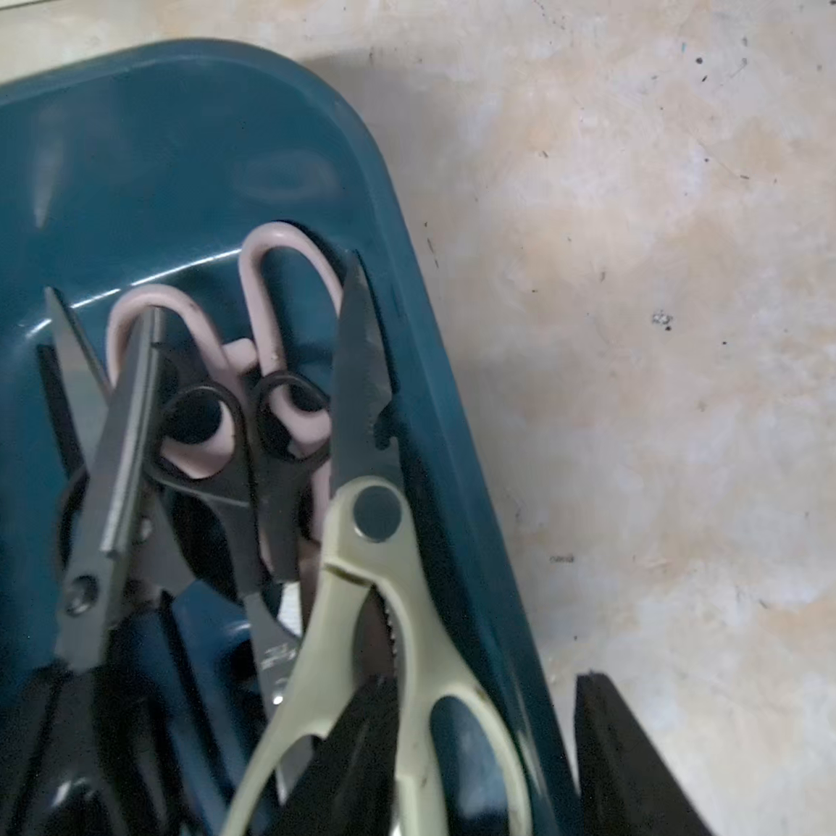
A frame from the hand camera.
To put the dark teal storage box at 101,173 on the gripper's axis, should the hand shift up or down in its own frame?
Up

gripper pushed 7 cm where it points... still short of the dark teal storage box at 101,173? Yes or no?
Yes

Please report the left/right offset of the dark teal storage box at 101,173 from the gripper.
10.6 cm to the left

